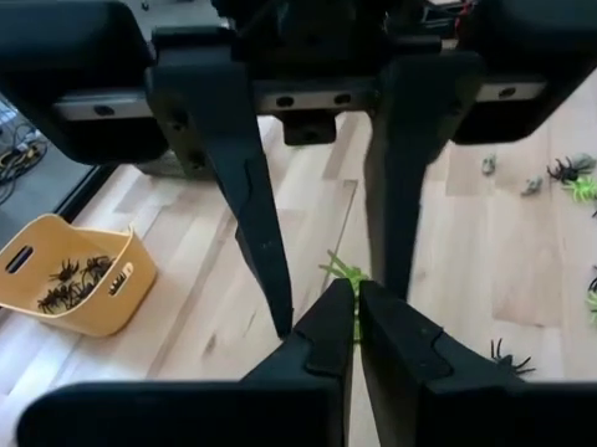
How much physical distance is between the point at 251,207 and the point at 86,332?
32.0cm

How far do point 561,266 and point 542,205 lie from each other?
63 millimetres

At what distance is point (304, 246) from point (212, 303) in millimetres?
98

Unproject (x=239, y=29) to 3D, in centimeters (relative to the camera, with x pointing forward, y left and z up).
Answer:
(12.9, 1.9, 6.2)

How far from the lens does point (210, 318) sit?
1.170 feet

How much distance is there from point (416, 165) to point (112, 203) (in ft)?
1.595

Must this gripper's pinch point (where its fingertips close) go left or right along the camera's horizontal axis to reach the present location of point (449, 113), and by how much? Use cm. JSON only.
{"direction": "right", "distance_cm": 3.3}

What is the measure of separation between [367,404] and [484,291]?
0.121m

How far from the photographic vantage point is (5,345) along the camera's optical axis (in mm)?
410

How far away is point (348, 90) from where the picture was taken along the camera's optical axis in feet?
0.450

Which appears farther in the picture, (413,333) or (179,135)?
(179,135)

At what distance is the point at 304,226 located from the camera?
15.60 inches

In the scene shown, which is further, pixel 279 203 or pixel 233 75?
pixel 279 203

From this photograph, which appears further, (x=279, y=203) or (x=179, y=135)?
(x=279, y=203)

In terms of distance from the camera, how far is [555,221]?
314 millimetres

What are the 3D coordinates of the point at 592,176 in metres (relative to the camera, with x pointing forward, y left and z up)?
(0.331, -0.253, 0.040)

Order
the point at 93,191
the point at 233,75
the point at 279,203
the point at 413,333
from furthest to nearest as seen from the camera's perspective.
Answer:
the point at 93,191, the point at 279,203, the point at 233,75, the point at 413,333

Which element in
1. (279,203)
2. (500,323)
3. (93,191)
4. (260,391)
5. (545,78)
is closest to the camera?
(260,391)

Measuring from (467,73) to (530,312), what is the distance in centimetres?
22.3

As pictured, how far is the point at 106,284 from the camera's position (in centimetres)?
34.6

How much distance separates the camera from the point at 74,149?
0.148 meters

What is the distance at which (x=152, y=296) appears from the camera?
39.6 centimetres

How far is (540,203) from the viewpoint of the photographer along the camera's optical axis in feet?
1.084

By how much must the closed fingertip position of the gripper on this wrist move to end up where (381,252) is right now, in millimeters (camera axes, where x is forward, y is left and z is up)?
(10, -9, 11)

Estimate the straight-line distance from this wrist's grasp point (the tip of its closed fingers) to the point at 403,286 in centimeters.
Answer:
1.5

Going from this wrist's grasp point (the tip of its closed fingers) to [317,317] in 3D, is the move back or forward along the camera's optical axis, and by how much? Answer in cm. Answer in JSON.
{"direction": "back", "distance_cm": 2.9}

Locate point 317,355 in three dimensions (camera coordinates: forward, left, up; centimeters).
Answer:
(6.4, -0.3, -2.1)
